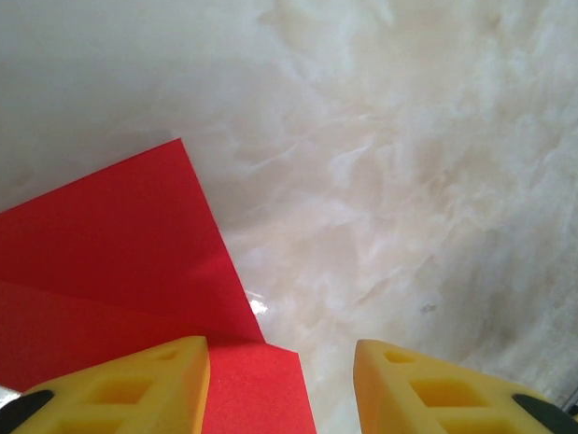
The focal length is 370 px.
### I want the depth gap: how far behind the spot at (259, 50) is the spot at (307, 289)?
My estimate is 30 mm.

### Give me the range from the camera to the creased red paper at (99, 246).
It's about 97 mm away.

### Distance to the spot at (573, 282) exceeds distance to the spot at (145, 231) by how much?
Roughly 239 mm.

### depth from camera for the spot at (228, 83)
113 mm or so.

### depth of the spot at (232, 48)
I'd estimate 112 mm.

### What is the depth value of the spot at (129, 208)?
The spot at (129, 208) sits about 100 mm away.

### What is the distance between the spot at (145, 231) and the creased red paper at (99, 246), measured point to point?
approx 12 mm

